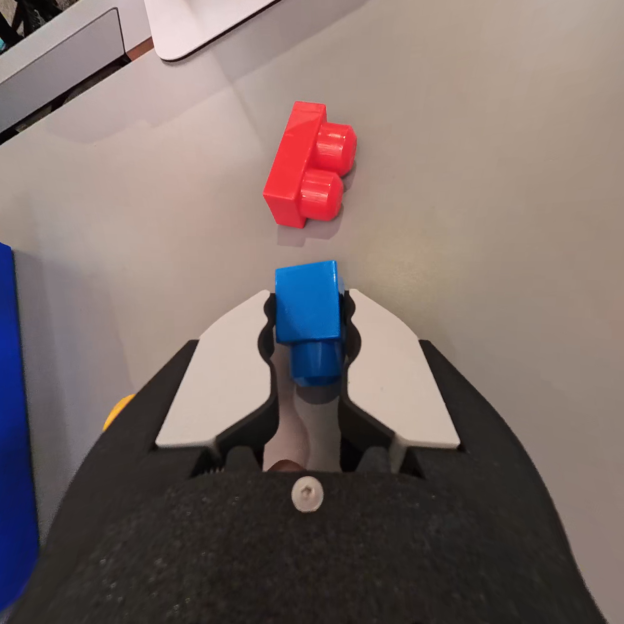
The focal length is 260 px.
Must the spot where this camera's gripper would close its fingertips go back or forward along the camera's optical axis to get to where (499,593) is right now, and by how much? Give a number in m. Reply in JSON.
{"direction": "back", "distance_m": 0.105}

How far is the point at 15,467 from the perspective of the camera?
0.168 meters

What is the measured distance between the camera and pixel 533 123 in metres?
0.149

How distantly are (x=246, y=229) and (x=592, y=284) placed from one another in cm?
19.3

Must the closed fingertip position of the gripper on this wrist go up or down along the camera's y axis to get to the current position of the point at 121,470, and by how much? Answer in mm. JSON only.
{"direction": "down", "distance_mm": 43}

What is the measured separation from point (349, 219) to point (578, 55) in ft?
0.523

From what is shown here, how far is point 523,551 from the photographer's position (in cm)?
4.5

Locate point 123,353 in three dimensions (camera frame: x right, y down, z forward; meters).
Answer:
(-0.132, 0.029, 0.183)

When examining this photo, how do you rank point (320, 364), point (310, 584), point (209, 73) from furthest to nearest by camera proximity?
point (209, 73) > point (320, 364) > point (310, 584)

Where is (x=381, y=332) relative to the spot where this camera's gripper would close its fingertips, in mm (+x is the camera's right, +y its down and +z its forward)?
(27, 17, -47)

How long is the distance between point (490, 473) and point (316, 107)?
0.600ft

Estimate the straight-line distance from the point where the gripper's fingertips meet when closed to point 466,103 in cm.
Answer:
15.6

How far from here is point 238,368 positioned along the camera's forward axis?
8.1 centimetres

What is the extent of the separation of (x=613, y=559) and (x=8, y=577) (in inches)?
11.32

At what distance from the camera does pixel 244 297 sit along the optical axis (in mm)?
170

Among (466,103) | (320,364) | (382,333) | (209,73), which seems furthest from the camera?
(209,73)

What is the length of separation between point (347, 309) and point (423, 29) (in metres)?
0.218

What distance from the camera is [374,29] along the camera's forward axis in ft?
0.642

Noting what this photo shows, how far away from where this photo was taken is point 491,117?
15.6 centimetres

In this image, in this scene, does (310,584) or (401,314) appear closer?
(310,584)

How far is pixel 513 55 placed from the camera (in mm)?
162

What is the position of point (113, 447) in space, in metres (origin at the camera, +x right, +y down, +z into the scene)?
(-0.046, 0.031, 0.060)

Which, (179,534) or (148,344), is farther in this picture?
(148,344)

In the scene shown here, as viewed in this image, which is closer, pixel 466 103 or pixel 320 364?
pixel 320 364

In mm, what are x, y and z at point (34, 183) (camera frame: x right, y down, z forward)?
(-275, -128, 260)

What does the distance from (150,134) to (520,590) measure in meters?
0.329

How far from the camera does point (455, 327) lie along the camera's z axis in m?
0.134
